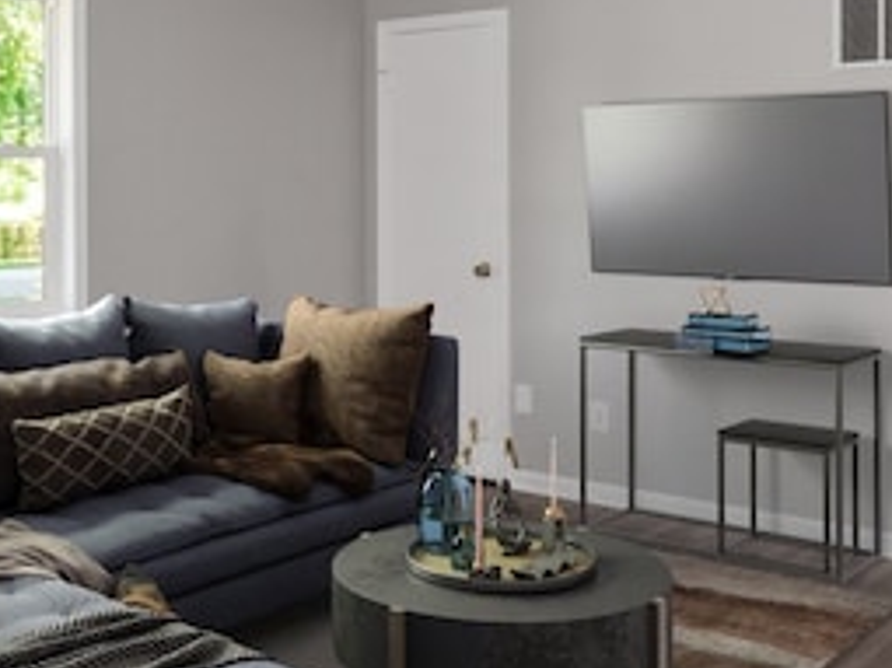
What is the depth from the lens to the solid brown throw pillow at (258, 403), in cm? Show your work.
Opposite edges: (203, 400), (309, 400)
Real size across the line of sight ≈ 34.6 cm
Apparent size = 309 - 203 = 106 px
Focal length ≈ 1330 px
Distance = focal length · real size / apparent size = 1330 · 34.6 / 106 = 434.1 cm
